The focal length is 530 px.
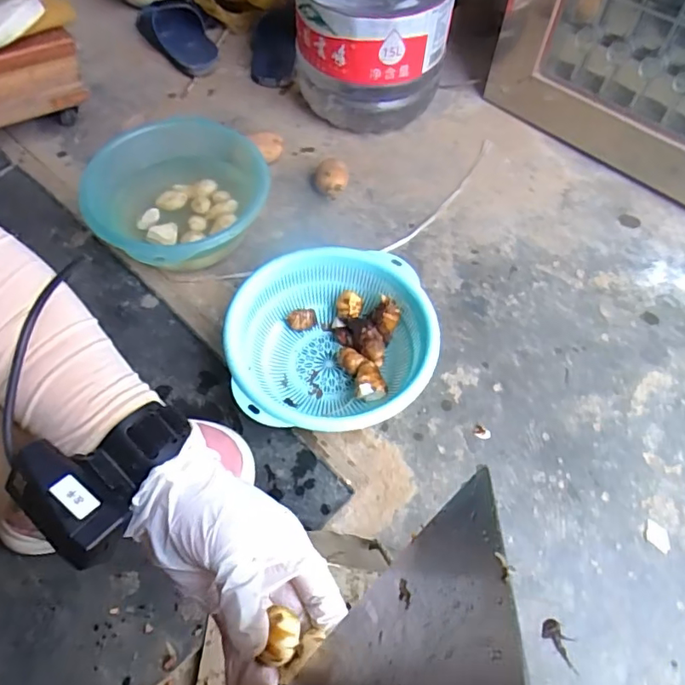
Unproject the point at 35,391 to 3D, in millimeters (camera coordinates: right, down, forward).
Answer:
(-173, 27, 297)

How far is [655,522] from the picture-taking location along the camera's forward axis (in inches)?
22.57

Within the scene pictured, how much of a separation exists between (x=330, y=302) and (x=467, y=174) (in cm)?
33.3

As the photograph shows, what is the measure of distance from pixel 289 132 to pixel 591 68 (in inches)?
18.58

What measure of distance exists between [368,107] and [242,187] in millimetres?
236

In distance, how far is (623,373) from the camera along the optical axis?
2.191 feet

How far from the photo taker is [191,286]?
0.713 m

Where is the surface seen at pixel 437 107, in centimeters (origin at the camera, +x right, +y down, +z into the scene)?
(16.1, -39.7, 90.6)

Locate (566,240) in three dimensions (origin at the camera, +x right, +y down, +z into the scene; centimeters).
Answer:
(32.0, -14.6, 76.9)

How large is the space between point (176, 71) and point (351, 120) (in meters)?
0.354

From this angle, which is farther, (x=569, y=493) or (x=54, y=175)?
(x=54, y=175)

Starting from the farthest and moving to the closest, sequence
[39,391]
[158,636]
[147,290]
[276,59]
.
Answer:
[276,59] > [147,290] > [158,636] > [39,391]

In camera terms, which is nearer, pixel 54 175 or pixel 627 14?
pixel 627 14

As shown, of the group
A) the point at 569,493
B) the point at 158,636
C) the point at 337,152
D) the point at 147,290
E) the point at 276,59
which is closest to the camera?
the point at 158,636

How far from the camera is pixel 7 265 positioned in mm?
307

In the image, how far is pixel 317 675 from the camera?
0.257 metres

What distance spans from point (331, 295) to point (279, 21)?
56.8 centimetres

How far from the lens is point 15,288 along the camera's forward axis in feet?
0.998

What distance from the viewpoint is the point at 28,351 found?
0.300 metres

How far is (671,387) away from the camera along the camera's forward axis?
2.161ft

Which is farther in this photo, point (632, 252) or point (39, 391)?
point (632, 252)

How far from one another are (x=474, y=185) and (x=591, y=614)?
58.8 cm

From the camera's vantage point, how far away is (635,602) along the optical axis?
21.13 inches
